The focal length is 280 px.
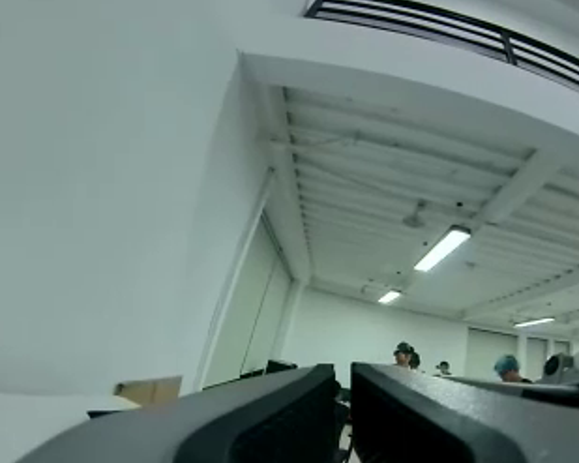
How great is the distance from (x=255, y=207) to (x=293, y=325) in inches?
142.57

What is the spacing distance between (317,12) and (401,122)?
1.121 m

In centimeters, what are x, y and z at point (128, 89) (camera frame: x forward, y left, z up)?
(85.3, 55.3, 46.4)

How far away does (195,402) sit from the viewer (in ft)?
0.264

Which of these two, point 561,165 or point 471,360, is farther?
point 471,360

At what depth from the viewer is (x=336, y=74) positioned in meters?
1.348

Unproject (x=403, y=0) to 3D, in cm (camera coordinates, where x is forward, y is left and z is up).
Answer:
(182.5, -87.5, 194.7)

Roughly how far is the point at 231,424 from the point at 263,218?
3.187 m

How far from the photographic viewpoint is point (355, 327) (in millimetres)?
5169

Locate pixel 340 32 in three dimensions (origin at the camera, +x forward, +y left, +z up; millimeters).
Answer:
(1398, -251, 1141)

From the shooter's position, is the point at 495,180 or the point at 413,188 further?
the point at 413,188

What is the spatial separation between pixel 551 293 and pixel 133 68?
492.2cm

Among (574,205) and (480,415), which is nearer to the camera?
(480,415)

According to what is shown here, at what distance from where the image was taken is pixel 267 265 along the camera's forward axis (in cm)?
378.0

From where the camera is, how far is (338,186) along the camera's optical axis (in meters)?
2.716

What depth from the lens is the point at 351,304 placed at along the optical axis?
210.46 inches

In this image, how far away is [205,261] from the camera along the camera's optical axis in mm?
1740

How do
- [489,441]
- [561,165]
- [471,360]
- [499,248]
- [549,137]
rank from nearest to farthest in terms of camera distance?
[489,441] → [549,137] → [561,165] → [499,248] → [471,360]

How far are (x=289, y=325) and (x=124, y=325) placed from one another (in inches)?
177.61

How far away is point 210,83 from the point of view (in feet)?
4.241

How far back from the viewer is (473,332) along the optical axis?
15.603 feet

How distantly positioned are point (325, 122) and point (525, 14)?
295.5 cm

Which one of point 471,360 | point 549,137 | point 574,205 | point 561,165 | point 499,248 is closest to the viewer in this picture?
point 549,137
